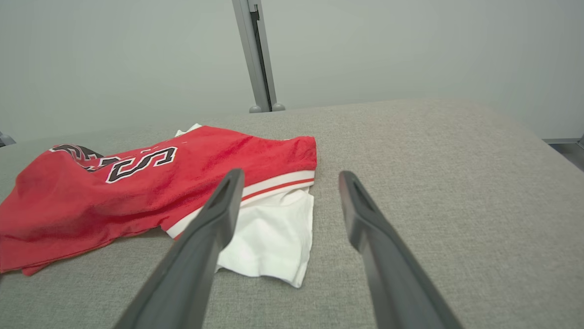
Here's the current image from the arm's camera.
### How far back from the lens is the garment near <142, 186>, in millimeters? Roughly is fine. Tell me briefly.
Close to 221 millimetres.

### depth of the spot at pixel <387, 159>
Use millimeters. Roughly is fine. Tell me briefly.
291 millimetres or so.

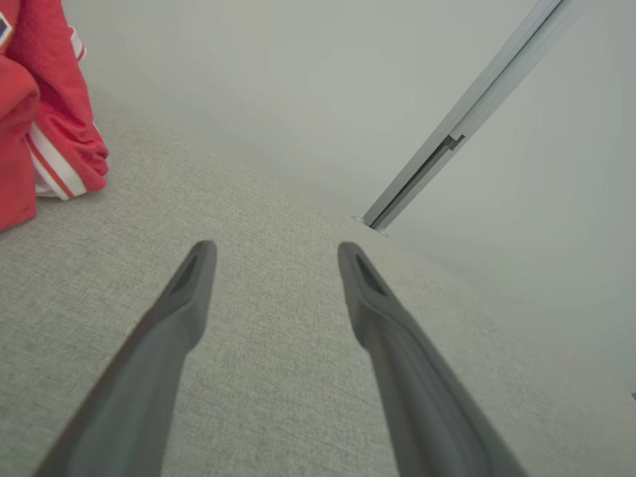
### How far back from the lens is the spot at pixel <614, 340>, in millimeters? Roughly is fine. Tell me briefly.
Close to 934 millimetres.

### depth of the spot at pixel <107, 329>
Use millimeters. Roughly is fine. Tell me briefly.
168 millimetres or so.

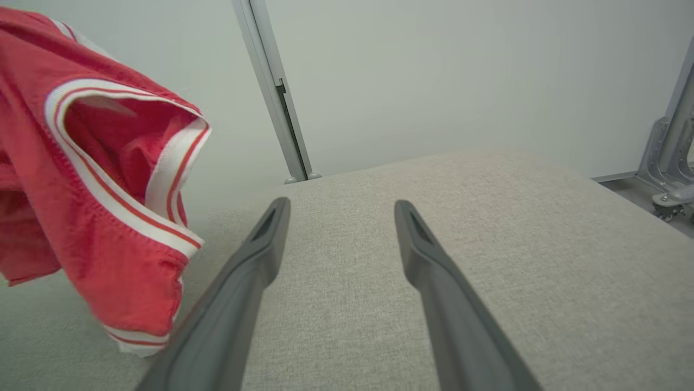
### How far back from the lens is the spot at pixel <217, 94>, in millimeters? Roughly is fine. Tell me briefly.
Close to 647 millimetres.

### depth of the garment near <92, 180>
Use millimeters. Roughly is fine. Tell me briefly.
158 millimetres or so.

